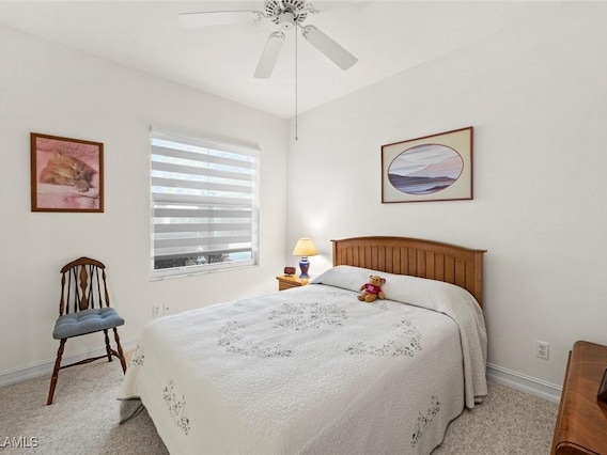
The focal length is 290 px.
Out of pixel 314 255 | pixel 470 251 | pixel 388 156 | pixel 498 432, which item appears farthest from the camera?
pixel 314 255

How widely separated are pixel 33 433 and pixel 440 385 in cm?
235

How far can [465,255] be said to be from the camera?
7.45 ft

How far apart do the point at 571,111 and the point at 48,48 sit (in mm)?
3886

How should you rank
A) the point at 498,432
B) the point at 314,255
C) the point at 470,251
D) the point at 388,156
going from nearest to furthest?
1. the point at 498,432
2. the point at 470,251
3. the point at 388,156
4. the point at 314,255

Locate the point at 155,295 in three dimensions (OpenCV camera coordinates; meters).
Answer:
(-1.49, 0.68, 2.92)

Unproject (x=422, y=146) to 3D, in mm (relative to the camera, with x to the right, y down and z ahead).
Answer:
(1089, -737, 2609)

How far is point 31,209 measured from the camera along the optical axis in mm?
2268

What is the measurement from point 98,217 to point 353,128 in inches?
104

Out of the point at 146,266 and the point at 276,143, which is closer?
the point at 146,266

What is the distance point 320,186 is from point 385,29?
178cm

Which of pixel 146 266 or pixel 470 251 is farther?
pixel 146 266

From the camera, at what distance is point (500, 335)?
219cm

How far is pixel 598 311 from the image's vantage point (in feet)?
5.86

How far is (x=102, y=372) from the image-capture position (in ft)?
7.74

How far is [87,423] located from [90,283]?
45.1 inches

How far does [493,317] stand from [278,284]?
2.36 m

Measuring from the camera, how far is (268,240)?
12.6 ft

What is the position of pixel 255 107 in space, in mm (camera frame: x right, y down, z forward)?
(-592, -1509, 3616)

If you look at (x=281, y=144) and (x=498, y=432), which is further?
(x=281, y=144)

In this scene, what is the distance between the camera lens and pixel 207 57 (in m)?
2.53

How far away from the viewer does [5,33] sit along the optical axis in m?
2.16

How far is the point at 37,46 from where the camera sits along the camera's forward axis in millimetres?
2285
